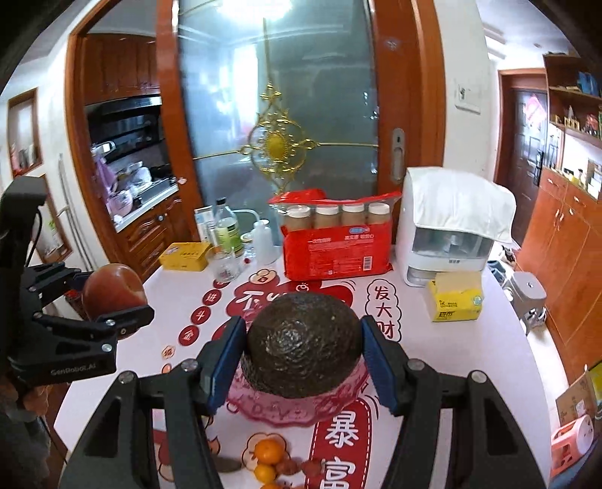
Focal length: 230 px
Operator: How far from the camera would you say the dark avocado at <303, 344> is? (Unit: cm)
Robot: 9.6
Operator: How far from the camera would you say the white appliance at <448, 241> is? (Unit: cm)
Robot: 46.7
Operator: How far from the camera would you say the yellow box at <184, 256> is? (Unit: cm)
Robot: 68.5
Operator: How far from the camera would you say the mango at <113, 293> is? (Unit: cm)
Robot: 13.6
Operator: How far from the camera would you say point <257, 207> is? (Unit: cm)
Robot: 76.0
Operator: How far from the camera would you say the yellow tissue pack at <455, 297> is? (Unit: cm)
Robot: 43.9
